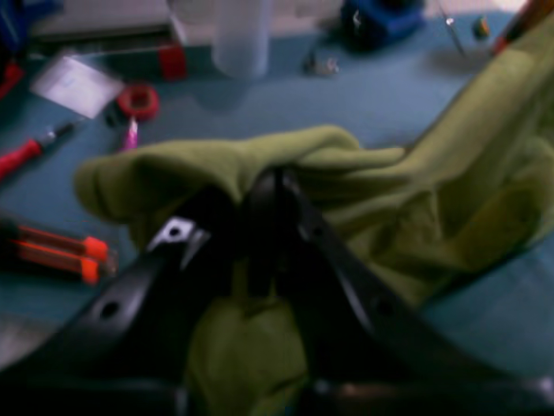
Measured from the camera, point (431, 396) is 1.7 inches away.
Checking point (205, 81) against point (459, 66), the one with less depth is point (205, 81).
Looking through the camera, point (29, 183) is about 12.2 inches away.
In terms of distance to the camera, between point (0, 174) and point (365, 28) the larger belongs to point (365, 28).
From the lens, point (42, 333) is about 9.8 inches away.
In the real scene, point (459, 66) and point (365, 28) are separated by 6.8 inches, point to point.
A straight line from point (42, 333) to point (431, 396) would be 12.2 inches long.
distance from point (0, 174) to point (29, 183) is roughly 1.1 inches
